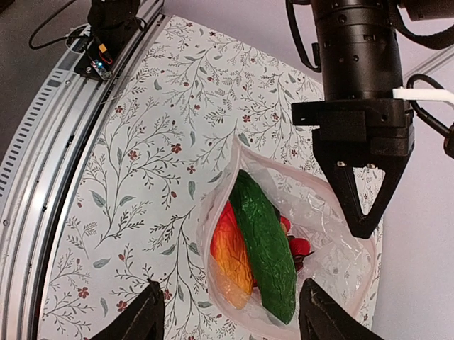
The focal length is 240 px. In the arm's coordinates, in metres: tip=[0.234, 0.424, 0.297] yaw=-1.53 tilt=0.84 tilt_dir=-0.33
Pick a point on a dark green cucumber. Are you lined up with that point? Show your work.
Dark green cucumber: pixel (260, 236)
Going straight down, the gripper lands at: (161, 260)
Error right in the image: about 0.058 m
Error up in the image: about 0.028 m
Image right, in the arm's axes = (cos(yaw), sin(yaw)) = (cos(-1.53), sin(-1.53)) = (0.041, -0.999)
Image up, in the arm's axes = (-sin(yaw), cos(yaw)) = (0.999, 0.041)
Move = error right * image right + error up * image up = 0.058 * (0.041, -0.999) + 0.028 * (0.999, 0.041) = (0.030, -0.057) m
New position = tip + move = (0.234, 0.424) + (0.030, -0.057) = (0.264, 0.367) m
Distance to move = sqrt(0.030^2 + (-0.057)^2) = 0.064 m
Lined up (within 0.02 m)? 0.064 >= 0.02, so no
